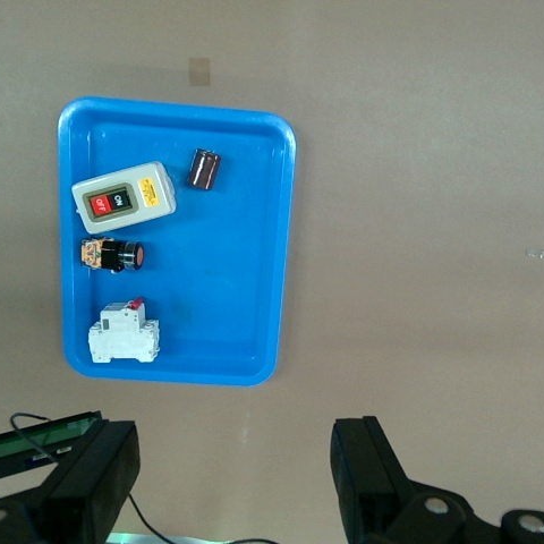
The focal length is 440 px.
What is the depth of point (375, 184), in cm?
53.7
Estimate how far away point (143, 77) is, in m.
0.497
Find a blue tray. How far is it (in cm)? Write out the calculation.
Position in the image: (210, 280)
Endpoints: (158, 379), (179, 106)
Span in the image = sqrt((179 - 158)**2 + (379 - 106)**2) = 274 px
Actual span ~ 32.8 cm
Depth = focal length * actual span / span in the image = 440 * 32.8 / 274 = 52.7 cm
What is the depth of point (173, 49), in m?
0.491
